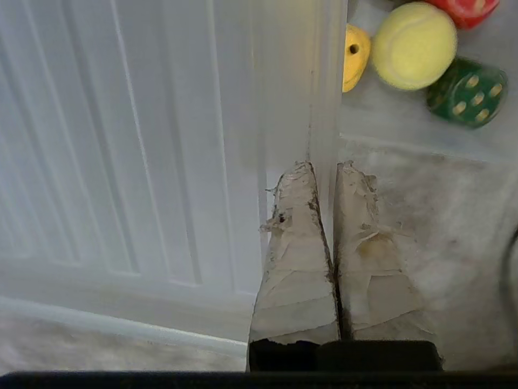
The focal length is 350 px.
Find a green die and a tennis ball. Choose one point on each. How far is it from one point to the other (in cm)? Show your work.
Green die: at (465, 93), depth ≈ 29.7 cm
Tennis ball: at (414, 45), depth ≈ 27.7 cm
Offset across the image ≈ 6.1 cm
Depth offset = 29.7 - 27.7 = 2.0 cm
Straight-line distance = √(offset across the image² + depth offset²) = √(6.1² + 2.0²) = 6.4 cm
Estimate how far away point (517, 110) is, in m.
0.350
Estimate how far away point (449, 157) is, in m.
0.368
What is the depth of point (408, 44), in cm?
27.7
